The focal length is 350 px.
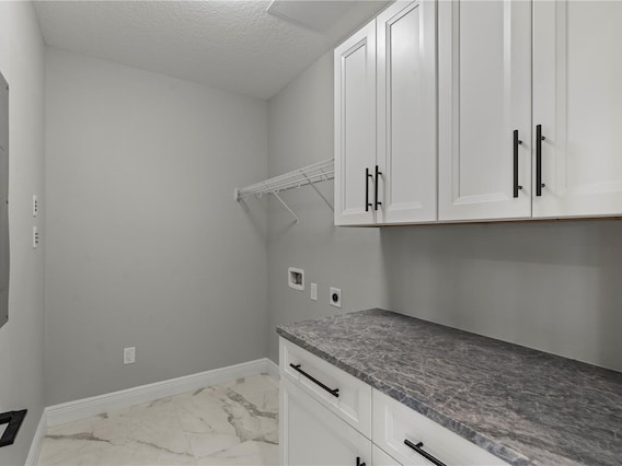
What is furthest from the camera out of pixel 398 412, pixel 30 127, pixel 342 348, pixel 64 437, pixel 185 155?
pixel 185 155

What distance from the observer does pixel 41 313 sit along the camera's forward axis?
2187 millimetres

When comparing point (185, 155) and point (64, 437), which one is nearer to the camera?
point (64, 437)

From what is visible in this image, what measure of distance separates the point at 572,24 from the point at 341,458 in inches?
57.8

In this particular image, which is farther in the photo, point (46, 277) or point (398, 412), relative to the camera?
point (46, 277)

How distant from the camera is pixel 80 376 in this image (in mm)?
2428

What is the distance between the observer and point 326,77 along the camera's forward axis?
7.94 feet

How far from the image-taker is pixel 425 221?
1.32 metres

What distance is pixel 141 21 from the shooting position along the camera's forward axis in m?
2.05

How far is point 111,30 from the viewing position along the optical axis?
214 centimetres

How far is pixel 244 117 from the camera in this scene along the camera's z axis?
307cm

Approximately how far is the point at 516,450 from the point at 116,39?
279cm

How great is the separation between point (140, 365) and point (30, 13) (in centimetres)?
229

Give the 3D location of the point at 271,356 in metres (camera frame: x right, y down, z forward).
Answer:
(-0.35, 1.09, 3.12)

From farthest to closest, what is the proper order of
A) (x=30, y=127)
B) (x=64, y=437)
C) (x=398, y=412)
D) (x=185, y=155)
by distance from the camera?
(x=185, y=155)
(x=64, y=437)
(x=30, y=127)
(x=398, y=412)

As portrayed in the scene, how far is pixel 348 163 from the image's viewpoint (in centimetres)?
170

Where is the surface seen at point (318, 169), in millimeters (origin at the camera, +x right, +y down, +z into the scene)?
(45, -387, 2130)

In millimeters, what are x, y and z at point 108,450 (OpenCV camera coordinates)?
(-1176, 1267, 2067)

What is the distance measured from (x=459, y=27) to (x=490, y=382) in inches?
45.0

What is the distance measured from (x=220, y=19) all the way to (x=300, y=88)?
2.70ft

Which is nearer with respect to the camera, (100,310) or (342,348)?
(342,348)

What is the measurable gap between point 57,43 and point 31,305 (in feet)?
5.44

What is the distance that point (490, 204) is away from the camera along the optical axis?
1.09 meters
